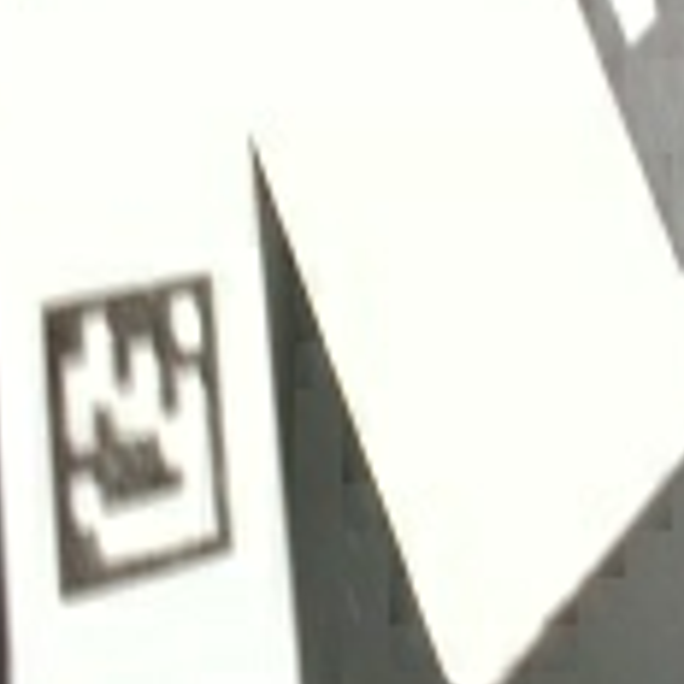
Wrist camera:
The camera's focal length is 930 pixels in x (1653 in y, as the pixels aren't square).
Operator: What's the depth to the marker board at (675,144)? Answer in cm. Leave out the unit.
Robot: 14.9
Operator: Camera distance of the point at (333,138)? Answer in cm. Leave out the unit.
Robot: 14.5
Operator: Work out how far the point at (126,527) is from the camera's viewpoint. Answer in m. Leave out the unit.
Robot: 0.106
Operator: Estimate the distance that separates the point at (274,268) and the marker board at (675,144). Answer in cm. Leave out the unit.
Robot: 6.6
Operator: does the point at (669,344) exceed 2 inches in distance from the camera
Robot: yes
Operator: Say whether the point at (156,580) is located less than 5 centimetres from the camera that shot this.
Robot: no
